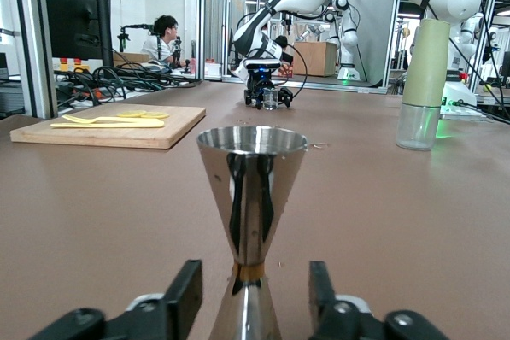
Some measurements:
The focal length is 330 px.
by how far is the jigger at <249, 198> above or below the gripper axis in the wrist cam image up 49 mm
